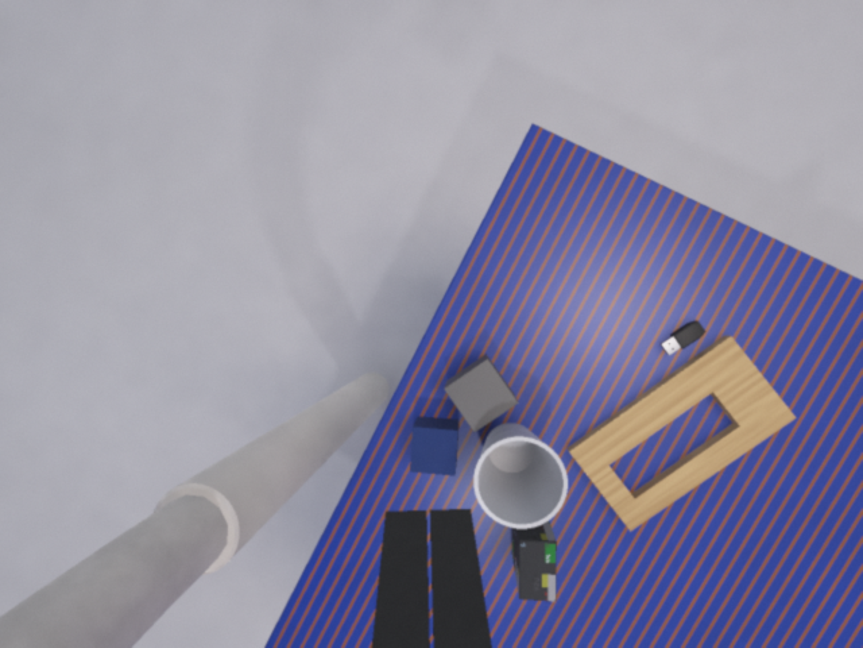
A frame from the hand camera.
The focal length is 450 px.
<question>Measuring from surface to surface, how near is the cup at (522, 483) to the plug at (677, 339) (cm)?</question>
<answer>around 14 centimeters</answer>
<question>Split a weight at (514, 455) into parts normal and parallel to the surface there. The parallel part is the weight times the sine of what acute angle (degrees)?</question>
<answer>around 0°</answer>
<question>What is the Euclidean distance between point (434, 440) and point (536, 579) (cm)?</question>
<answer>around 13 centimeters</answer>
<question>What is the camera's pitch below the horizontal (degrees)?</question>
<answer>around 84°</answer>
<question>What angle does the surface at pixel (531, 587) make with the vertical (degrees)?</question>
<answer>around 90°</answer>
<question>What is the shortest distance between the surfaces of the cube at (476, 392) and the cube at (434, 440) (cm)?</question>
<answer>around 1 centimeter</answer>
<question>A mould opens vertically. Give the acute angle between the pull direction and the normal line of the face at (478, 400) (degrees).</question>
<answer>around 0°</answer>
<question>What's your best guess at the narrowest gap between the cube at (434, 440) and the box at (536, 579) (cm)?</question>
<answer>around 6 centimeters</answer>
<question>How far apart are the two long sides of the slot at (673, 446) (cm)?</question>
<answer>around 4 centimeters</answer>
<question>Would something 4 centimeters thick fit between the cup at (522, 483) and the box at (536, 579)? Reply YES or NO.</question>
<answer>NO</answer>
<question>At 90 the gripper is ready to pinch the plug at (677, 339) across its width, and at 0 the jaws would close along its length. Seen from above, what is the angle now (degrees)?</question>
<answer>around 34°</answer>
